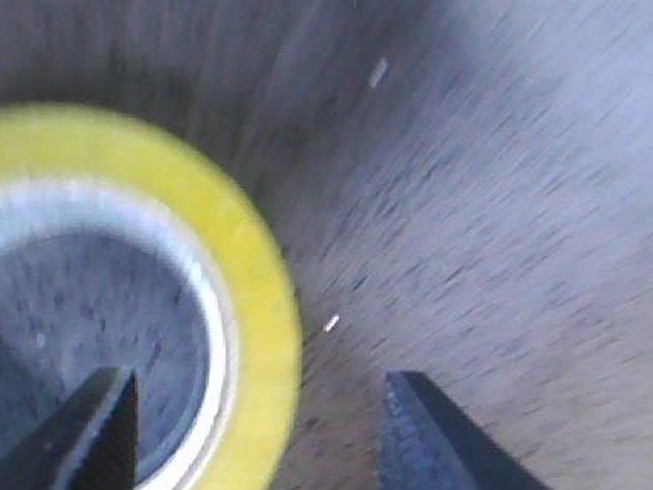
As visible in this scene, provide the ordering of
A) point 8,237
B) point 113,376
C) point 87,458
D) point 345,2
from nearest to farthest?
point 87,458
point 113,376
point 8,237
point 345,2

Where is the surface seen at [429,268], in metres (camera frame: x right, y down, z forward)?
(0.033, 0.007, 0.248)

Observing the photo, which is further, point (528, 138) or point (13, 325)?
point (528, 138)

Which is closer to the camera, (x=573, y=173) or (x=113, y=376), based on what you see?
(x=113, y=376)

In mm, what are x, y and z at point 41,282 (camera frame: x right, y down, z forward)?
(-82, 11, 214)

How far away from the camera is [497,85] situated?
26.1 cm

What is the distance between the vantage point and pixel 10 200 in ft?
0.643

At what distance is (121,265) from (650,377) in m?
0.171

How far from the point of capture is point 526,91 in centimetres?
26.3

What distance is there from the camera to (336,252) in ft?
0.795

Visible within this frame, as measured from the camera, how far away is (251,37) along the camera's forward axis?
241mm

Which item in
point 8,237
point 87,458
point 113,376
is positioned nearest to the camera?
point 87,458

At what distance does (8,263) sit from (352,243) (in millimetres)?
104

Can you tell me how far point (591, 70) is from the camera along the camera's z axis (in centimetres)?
26.9

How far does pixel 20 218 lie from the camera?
0.669 feet

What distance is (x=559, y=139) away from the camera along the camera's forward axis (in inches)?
10.40

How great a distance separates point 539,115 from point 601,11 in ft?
0.144

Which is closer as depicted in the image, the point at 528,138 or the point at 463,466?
the point at 463,466

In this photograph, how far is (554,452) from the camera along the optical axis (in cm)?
24.6

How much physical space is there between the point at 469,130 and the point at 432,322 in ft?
0.213

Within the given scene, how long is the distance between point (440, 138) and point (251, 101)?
0.208 feet

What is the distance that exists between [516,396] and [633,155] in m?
0.092

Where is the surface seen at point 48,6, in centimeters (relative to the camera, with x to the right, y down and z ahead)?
(-8.4, -7.2, 22.5)
